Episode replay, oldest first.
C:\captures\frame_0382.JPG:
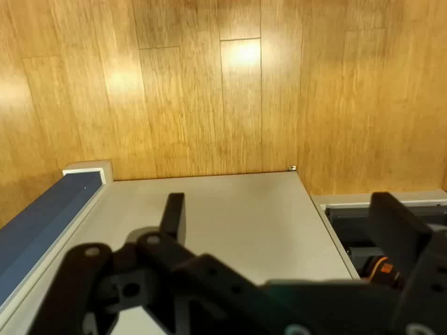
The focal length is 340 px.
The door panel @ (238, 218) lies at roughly 100.8 cm from the camera.
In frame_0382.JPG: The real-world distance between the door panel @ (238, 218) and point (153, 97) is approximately 52.7 cm.
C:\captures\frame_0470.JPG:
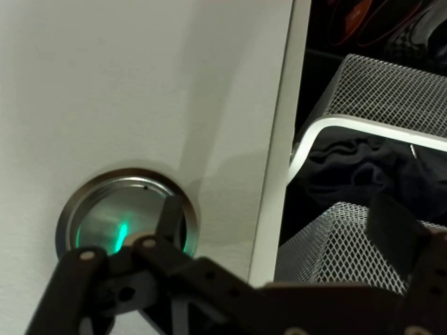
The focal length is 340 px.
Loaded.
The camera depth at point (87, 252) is 10.7 cm.
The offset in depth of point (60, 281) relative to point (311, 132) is -24.6 cm.
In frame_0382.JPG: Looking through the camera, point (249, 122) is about 123.0 cm away.
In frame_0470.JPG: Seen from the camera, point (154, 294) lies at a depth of 11.6 cm.
